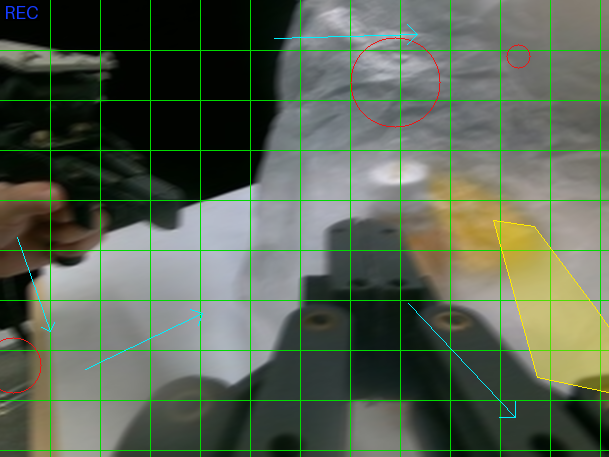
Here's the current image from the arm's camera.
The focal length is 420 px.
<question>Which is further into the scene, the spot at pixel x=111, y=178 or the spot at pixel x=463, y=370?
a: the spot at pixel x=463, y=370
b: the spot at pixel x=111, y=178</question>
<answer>b</answer>
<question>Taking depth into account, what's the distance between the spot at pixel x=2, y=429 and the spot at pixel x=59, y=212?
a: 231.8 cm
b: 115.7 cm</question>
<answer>b</answer>
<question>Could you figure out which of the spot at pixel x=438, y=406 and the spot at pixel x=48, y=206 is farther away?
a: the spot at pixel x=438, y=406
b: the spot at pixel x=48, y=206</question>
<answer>b</answer>
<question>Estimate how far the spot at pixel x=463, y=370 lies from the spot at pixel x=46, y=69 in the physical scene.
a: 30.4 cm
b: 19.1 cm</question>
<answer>a</answer>
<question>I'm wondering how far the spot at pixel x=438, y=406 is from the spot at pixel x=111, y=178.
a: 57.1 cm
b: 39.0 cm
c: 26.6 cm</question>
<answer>c</answer>
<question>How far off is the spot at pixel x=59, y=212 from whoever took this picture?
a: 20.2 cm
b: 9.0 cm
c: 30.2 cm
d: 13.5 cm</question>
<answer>c</answer>
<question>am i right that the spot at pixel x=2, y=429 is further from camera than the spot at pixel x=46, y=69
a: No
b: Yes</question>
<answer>b</answer>
